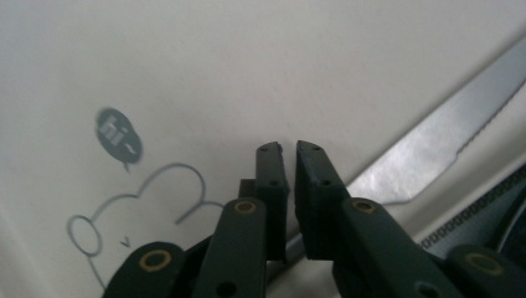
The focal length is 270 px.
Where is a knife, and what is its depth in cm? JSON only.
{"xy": [424, 152], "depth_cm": 10.9}
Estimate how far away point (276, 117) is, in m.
0.120
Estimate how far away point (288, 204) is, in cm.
9.9
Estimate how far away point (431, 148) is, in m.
0.109
